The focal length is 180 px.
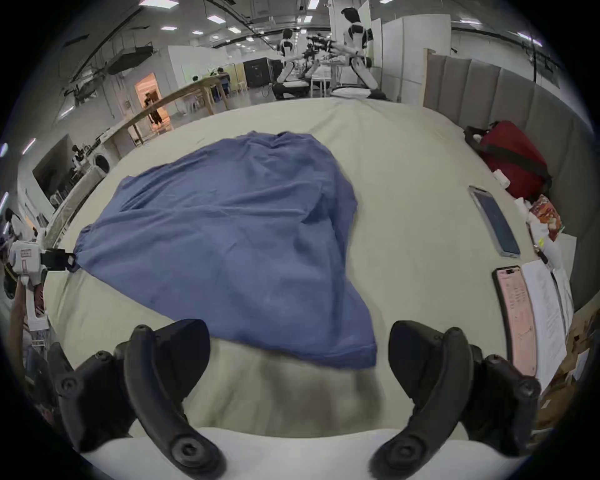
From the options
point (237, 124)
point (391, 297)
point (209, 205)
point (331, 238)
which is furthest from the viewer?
point (237, 124)

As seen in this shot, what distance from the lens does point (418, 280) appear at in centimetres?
14.0

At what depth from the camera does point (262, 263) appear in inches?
6.22

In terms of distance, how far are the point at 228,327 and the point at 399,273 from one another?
0.158 meters

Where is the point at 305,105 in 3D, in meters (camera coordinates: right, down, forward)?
(0.021, -0.528, 0.569)

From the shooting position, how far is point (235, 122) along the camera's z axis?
0.514m

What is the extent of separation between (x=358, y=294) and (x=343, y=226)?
0.232 ft

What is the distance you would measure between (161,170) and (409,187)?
524 millimetres

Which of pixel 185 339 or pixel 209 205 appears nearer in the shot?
pixel 185 339

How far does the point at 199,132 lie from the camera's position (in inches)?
20.63

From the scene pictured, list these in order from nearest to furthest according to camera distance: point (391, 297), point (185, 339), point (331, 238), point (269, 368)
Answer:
1. point (185, 339)
2. point (269, 368)
3. point (391, 297)
4. point (331, 238)

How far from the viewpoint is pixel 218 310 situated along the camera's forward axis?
0.452 feet

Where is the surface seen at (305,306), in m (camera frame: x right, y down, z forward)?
(0.004, 0.051, 0.130)

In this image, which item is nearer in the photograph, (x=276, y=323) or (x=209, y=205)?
(x=276, y=323)

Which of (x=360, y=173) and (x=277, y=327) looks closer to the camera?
(x=277, y=327)

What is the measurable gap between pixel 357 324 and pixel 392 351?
4.5cm

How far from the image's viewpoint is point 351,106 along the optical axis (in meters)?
0.532

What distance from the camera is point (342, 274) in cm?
14.8

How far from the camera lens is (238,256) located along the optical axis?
0.164m

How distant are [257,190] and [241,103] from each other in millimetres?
4934

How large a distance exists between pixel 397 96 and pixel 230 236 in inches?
138.74

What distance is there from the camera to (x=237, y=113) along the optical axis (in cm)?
62.0

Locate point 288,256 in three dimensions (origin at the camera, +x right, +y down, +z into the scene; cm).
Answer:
(-1.0, 1.5, 16.1)
